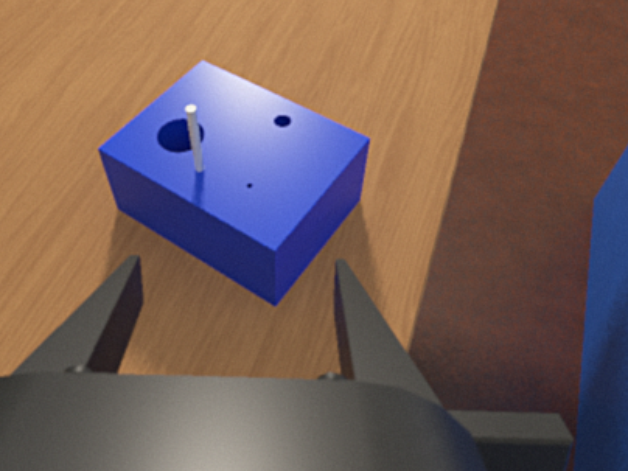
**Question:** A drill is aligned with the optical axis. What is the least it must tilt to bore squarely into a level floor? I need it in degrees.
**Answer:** 36 degrees

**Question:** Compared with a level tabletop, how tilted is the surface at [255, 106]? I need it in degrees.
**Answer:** 0 degrees

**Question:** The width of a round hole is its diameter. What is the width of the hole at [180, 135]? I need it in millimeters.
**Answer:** 34 millimeters

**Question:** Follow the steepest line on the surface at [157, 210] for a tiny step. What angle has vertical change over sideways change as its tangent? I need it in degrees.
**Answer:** 90 degrees

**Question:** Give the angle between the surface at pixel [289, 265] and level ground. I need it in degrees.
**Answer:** 90 degrees

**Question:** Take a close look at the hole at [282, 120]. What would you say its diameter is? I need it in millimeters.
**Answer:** 13 millimeters

